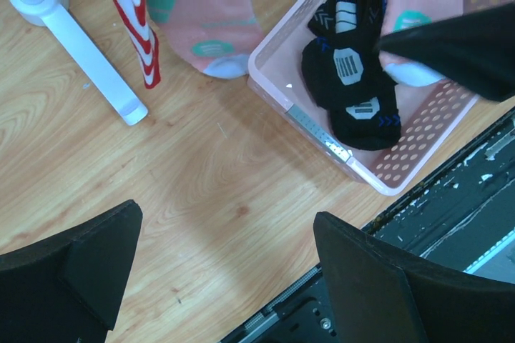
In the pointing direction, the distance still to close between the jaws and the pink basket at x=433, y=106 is 22.2 cm.
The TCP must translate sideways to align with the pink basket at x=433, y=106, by 24.7 cm to the right.
